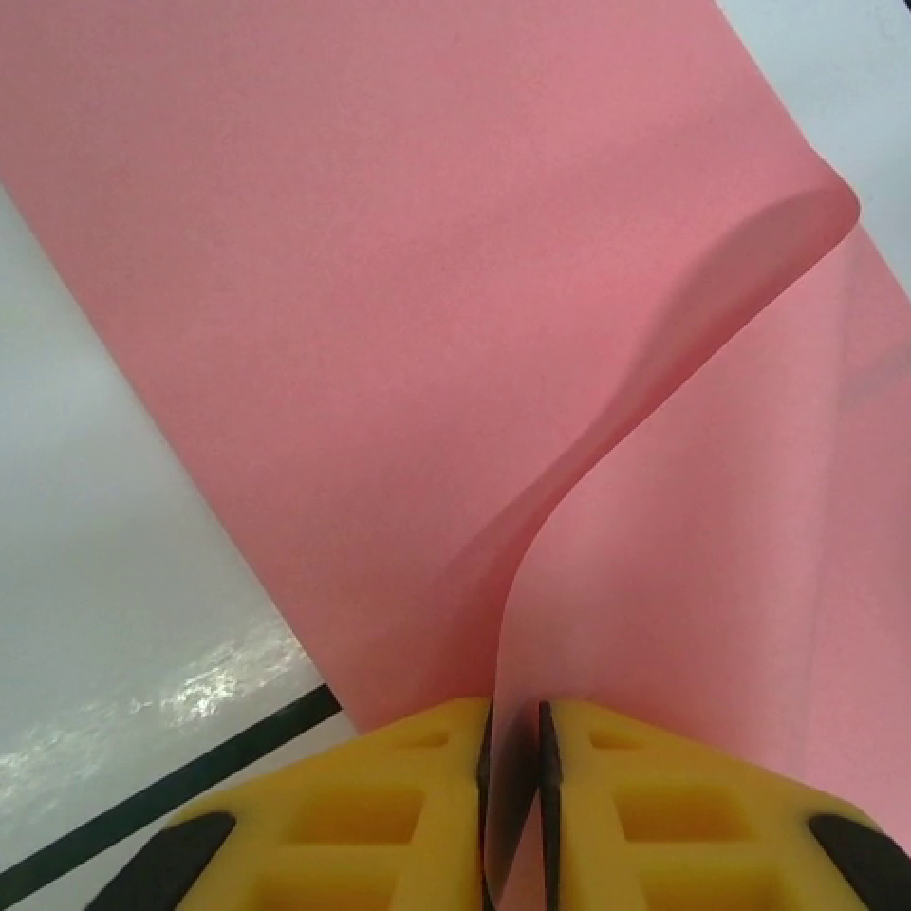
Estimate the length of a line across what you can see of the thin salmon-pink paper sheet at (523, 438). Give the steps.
True span ≈ 9.3 cm
Endpoints: (275, 600), (854, 223)
Span in the image = √((854 - 275)² + (600 - 223)²) = 691 px
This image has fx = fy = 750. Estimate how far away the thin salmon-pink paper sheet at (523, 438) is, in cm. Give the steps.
Depth = focal length · true span / span in the image = 750 · 9.3 / 691 = 10.1 cm
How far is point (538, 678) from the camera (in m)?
0.09
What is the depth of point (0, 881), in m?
0.09
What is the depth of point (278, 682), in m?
0.09
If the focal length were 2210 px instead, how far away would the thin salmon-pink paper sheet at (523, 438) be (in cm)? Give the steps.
Depth = focal length · true span / span in the image = 2210 · 9.3 / 691 = 29.7 cm
